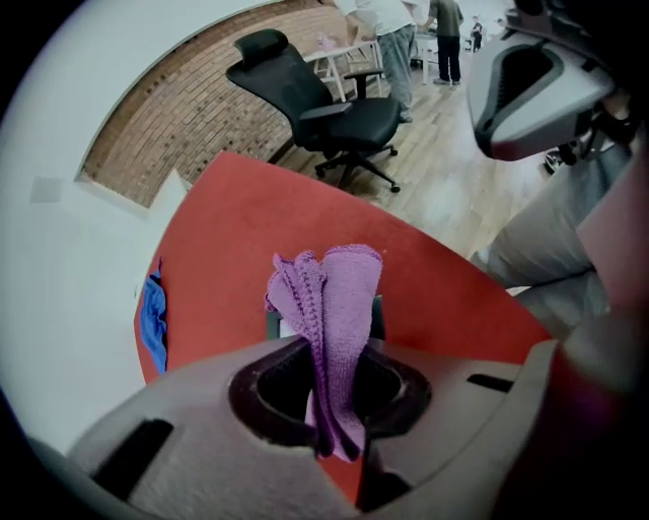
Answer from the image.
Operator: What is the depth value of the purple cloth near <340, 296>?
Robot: approx. 87 millimetres
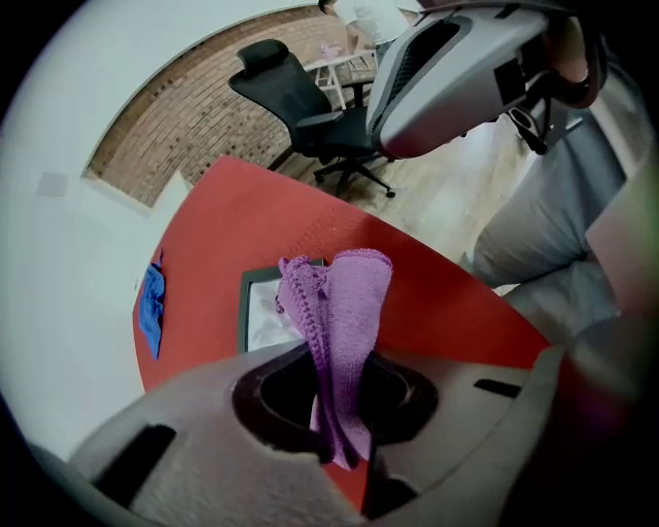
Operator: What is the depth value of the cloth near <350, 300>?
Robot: approx. 90 millimetres
